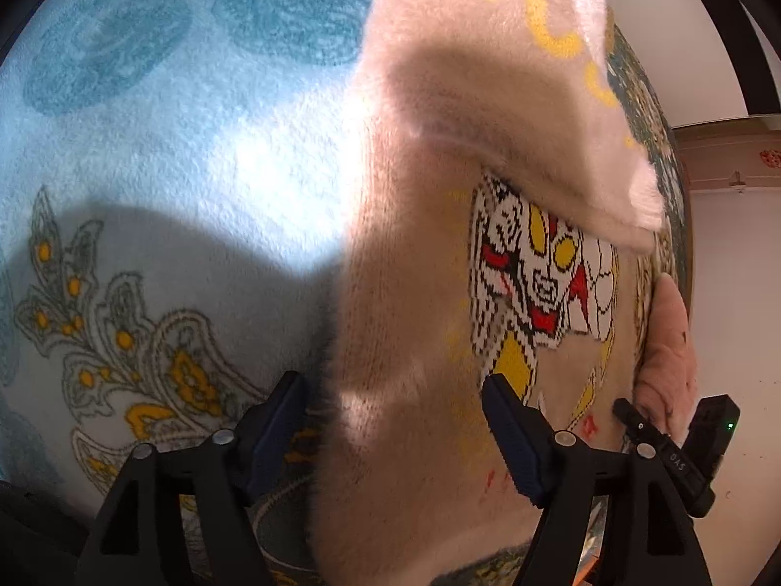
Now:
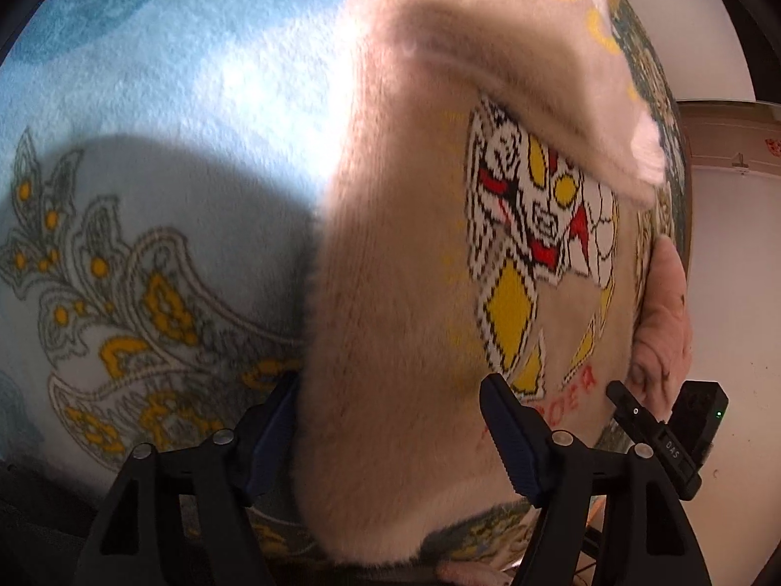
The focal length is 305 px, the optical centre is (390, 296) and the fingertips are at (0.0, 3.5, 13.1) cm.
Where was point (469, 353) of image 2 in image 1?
[472, 421]
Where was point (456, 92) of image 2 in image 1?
[460, 170]
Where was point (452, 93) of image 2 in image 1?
[456, 171]
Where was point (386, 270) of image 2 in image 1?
[396, 359]
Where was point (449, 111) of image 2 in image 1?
[453, 190]
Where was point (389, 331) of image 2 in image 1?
[399, 412]
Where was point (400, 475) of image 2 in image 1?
[408, 530]
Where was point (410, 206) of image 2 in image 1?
[416, 290]
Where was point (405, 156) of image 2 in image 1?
[412, 243]
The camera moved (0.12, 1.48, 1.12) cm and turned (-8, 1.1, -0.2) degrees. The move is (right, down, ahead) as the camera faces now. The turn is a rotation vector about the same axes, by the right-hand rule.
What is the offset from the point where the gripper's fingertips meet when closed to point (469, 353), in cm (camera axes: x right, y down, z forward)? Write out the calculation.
In image 1: (472, 421)
Lens distortion: too large to triangulate
Estimated depth ≈ 13.8 cm
Right of the camera ≈ 3.7 cm
Down from the camera ≈ 2.7 cm
From the fingertips = (right, down, depth) - fingertips = (3.7, 2.7, 13.8) - (0.0, 3.5, 13.1) = (3.7, -0.8, 0.7) cm
Would closing now pinch that exact spot? maybe
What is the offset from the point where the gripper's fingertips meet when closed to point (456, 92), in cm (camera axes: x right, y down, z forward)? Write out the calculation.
In image 1: (460, 170)
Lens distortion: too large to triangulate
Estimated depth ≈ 11.5 cm
Right of the camera ≈ 3.0 cm
Down from the camera ≈ -9.4 cm
From the fingertips = (right, down, depth) - fingertips = (3.0, -9.4, 11.5) - (0.0, 3.5, 13.1) = (3.0, -12.9, -1.6) cm
Would closing now pinch that exact spot? no
